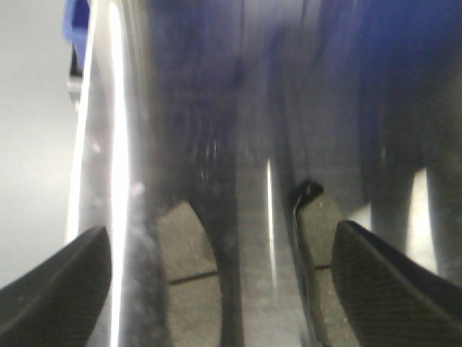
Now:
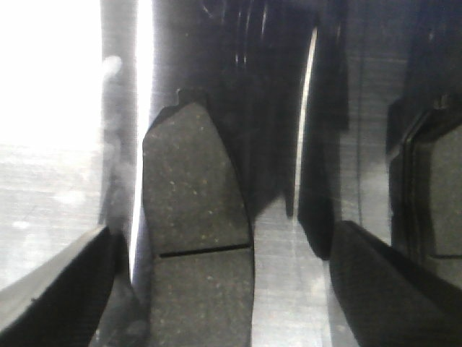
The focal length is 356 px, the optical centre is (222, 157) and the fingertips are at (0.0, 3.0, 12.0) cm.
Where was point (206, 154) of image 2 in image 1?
[191, 227]
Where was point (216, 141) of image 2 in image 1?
[196, 220]
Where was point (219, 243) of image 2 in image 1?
[202, 273]
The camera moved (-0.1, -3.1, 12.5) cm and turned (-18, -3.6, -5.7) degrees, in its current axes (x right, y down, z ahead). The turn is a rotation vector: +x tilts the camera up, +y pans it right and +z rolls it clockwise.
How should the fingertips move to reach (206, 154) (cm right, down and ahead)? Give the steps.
Same point in image 1: (191, 227)
Lens distortion: small
Corrected for the turn = (191, 227) rotated by (18, 3.6, 5.7) degrees = (213, 112)
Parallax in y = 112 - 154 = -42 px
Pixels from centre = 112 - 157 = -45 px
Depth = (focal length * move down - pixels from centre * move ahead) / parallax = (356 * (-3.1) - (-45) * 12.5) / (-42) = (-1103.6 - (-562.5)) / (-42) = -541.1 / (-42) = 12.9 cm
Right of the camera = (x - centre x) * depth / focal length = (206 - 222) * 12.9 / 356 = -0.6 cm
Down from the camera = (y - centre y) * depth / focal length = (154 - 157) * 12.9 / 356 = -0.1 cm
From the fingertips = (right, down, depth) - fingertips = (-0.6, -0.1, 12.9) - (0.0, 3.0, 12.0) = (-0.6, -3.1, 0.9) cm
Between the fingers? no
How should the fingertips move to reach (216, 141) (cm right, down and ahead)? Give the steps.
Same point in image 1: (196, 220)
Lens distortion: small
Corrected for the turn = (196, 220) rotated by (18, 3.6, 5.7) degrees = (218, 106)
Parallax in y = 106 - 141 = -35 px
Pixels from centre = 106 - 157 = -51 px
Depth = (focal length * move down - pixels from centre * move ahead) / parallax = (356 * (-3.1) - (-51) * 12.5) / (-35) = (-1103.6 - (-637.5)) / (-35) = -466.1 / (-35) = 13.3 cm
Right of the camera = (x - centre x) * depth / focal length = (216 - 222) * 13.3 / 356 = -0.2 cm
Down from the camera = (y - centre y) * depth / focal length = (141 - 157) * 13.3 / 356 = -0.6 cm
From the fingertips = (right, down, depth) - fingertips = (-0.2, -0.6, 13.3) - (0.0, 3.0, 12.0) = (-0.2, -3.6, 1.3) cm
Between the fingers? no
